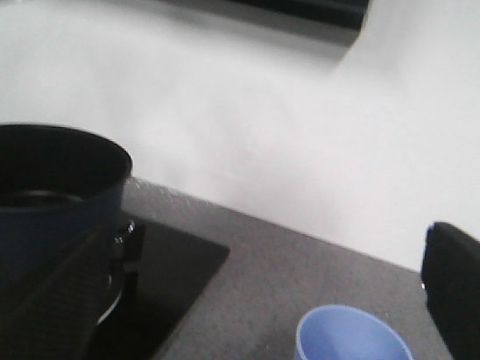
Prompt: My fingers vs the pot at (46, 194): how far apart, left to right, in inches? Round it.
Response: 9 in left or so.

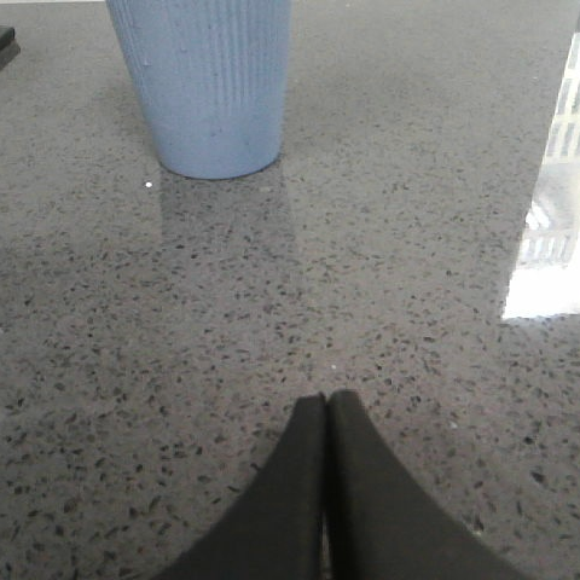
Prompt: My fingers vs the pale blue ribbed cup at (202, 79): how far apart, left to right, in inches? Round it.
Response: 2 in left or so.

